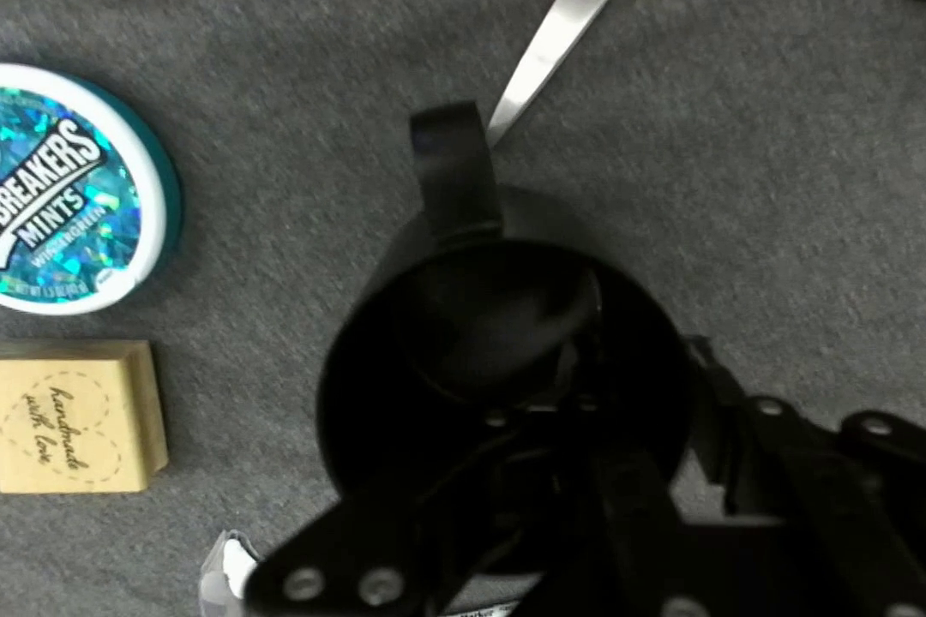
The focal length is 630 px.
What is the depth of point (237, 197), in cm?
22.3
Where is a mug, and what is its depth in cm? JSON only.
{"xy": [499, 320], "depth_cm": 22.7}
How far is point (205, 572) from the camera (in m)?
0.272
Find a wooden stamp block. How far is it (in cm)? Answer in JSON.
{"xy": [70, 420], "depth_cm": 21.9}
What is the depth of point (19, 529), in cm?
25.8
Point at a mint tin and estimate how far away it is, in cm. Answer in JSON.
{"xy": [66, 193], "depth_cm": 20.0}
